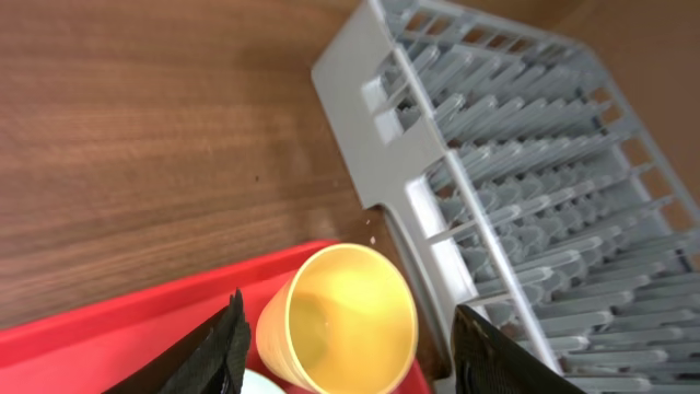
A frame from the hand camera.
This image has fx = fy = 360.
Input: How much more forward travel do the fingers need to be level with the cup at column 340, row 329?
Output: 9.8 cm along the approach axis.
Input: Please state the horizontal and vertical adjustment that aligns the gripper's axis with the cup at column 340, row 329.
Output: Move the gripper 0.6 cm to the left and 10.6 cm down.
